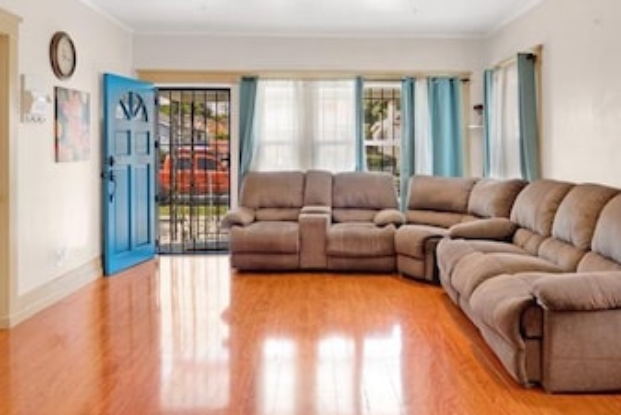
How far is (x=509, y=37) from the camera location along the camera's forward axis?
18.1ft

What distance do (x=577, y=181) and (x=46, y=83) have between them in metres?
4.33

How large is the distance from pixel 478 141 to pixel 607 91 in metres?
2.84

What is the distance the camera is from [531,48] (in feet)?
16.0

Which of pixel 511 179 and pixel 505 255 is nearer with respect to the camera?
pixel 505 255

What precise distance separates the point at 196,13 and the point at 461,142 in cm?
338

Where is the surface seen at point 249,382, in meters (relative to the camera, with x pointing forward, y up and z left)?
(2.99, -0.92, 0.31)

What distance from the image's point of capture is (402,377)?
302cm

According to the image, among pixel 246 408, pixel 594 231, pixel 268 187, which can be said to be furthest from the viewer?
pixel 268 187

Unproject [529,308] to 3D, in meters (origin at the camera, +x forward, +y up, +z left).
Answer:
(2.78, -0.51, -1.14)

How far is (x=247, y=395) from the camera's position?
2.84 m

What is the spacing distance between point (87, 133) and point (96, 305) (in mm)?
1654

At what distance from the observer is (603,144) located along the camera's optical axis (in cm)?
372

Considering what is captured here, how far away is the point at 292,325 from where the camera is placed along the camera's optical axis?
3.92m

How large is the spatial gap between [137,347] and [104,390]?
61cm

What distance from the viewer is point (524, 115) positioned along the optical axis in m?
4.89

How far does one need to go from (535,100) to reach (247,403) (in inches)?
147

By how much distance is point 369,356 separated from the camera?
3305mm

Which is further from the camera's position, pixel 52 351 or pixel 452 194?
pixel 452 194

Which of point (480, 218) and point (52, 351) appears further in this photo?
point (480, 218)

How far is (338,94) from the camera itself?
21.3 feet

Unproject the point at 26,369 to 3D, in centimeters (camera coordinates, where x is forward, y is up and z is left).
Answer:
(326, -90, 159)

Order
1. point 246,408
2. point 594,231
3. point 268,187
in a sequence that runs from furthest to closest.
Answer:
point 268,187, point 594,231, point 246,408
